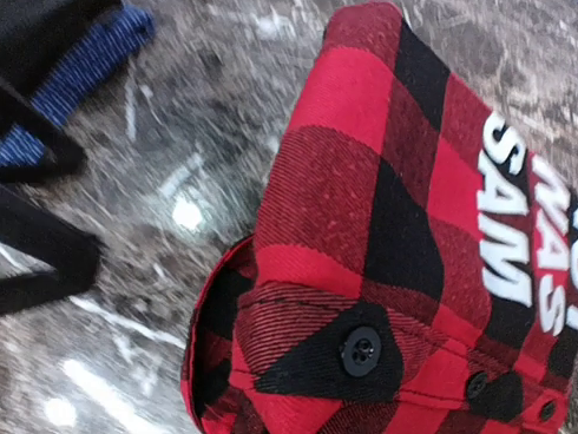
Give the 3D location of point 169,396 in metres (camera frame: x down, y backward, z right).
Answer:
(0.111, -0.226, -0.074)

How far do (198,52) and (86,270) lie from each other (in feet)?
0.790

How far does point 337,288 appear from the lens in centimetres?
9.7

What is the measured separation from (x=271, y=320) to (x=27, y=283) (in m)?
0.071

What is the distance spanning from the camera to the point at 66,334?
24.0 cm

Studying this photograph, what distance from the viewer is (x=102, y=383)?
23.0cm

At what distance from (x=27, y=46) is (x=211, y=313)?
0.229 m

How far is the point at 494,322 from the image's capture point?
14.1 centimetres

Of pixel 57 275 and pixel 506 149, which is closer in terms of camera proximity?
pixel 57 275

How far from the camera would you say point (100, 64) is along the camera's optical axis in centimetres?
28.7

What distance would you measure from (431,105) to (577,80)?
24.5 centimetres

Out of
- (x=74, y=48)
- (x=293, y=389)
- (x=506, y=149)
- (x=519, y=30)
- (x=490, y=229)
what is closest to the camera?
(x=293, y=389)

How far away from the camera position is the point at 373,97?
12.6 centimetres

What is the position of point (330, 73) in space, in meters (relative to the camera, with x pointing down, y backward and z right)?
(-0.047, -0.127, 0.014)

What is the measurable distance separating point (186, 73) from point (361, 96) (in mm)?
209

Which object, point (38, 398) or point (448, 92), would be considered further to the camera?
point (38, 398)

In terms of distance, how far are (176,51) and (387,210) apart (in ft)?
0.838

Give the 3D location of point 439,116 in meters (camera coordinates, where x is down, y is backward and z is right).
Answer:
(-0.040, -0.148, 0.059)

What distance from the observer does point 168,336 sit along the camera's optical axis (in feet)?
0.778

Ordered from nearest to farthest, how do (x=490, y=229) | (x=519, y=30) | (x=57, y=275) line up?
(x=57, y=275) → (x=490, y=229) → (x=519, y=30)

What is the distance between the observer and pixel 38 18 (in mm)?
227

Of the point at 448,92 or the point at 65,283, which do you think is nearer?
the point at 65,283

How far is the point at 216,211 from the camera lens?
0.848ft
